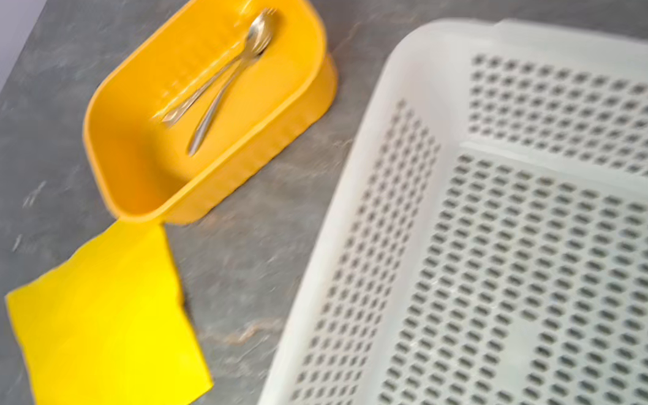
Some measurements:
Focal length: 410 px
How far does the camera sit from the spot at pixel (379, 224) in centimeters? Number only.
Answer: 29.8
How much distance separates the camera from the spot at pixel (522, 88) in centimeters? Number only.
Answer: 26.7
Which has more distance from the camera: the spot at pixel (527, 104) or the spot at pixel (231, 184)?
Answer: spot at pixel (231, 184)
